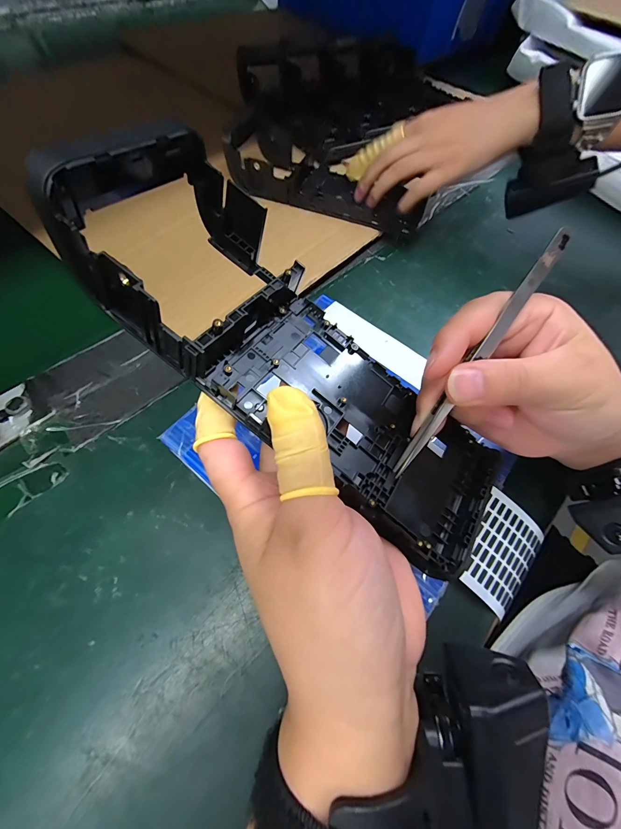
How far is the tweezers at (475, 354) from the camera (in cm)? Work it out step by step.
Edge pixels: (566, 230), (395, 476)
Actual size parallel to the image plane ≈ 13.6 cm
Apparent size = √((566 - 395)² + (476 - 230)²) = 300 px
Focal length ≈ 320 px
Depth = focal length × actual size / apparent size = 320 × 13.6 / 300 = 14.5 cm
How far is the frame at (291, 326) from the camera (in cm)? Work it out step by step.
Edge pixels: (59, 148), (460, 576)
Actual size parallel to the image plane ≈ 27.0 cm
Apparent size = √((460 - 59)² + (576 - 148)²) = 587 px
Depth = focal length × actual size / apparent size = 320 × 27.0 / 587 = 14.7 cm
